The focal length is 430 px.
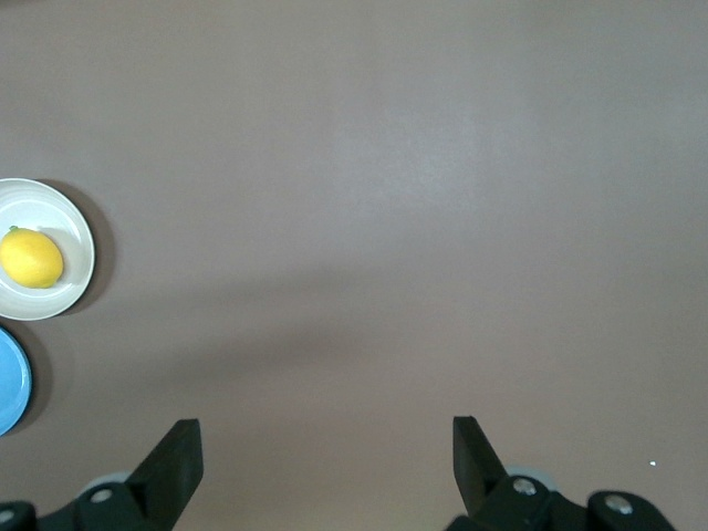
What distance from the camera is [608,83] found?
0.59 metres

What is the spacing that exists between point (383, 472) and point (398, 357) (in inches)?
7.22

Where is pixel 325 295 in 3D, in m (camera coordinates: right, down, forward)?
(-0.045, 0.041, 0.620)

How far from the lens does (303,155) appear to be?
1.959ft

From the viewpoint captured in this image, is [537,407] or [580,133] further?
[537,407]

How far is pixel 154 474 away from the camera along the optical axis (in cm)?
11.4

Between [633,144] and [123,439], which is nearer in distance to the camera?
[633,144]

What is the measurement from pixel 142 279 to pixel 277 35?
391 mm

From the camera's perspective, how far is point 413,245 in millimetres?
612

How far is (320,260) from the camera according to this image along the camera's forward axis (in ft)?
2.01

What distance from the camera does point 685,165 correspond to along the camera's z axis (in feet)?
1.97

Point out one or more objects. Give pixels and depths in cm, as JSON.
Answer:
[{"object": "beige-pink plate", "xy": [73, 220], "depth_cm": 59.2}, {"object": "lemon", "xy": [31, 258], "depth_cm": 55.1}]

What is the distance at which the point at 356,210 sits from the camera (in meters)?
0.61

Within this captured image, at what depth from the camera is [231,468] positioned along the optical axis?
0.65m

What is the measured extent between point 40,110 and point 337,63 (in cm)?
41.8

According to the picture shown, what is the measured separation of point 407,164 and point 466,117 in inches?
4.05

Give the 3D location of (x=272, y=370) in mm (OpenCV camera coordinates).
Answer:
(-124, 152, 632)
